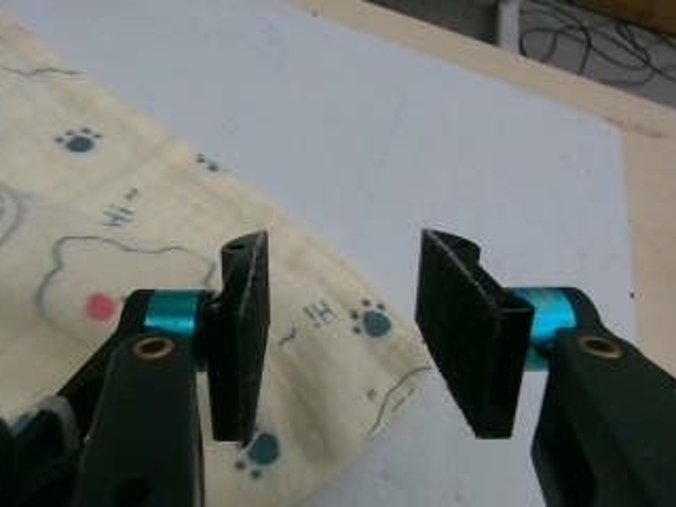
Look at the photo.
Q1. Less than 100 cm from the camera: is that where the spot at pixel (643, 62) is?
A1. nope

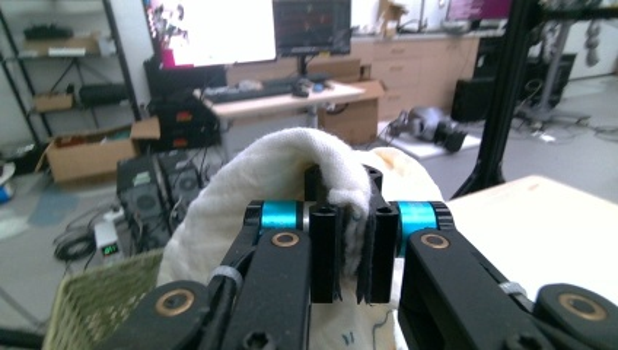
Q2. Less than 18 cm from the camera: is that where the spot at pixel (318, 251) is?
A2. yep

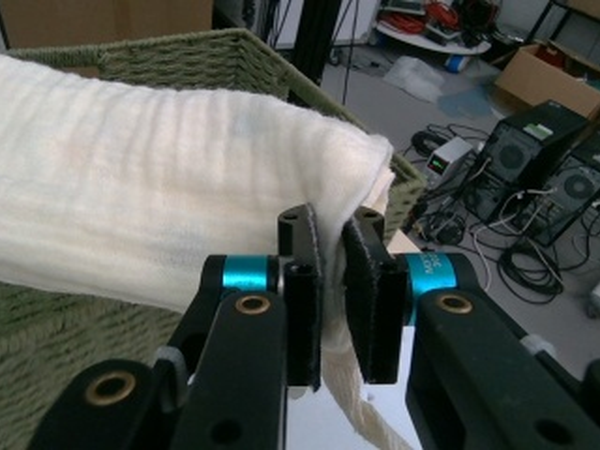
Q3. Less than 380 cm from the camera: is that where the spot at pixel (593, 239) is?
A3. yep

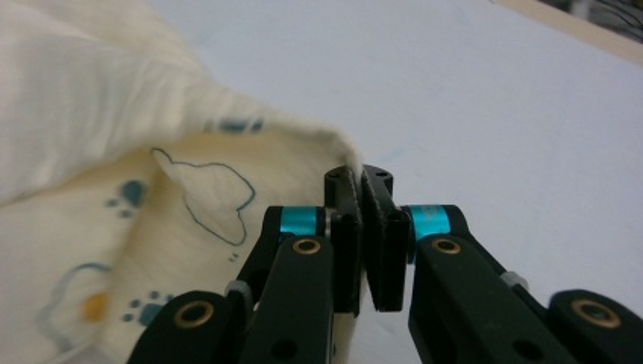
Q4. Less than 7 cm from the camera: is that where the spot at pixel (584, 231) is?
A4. nope

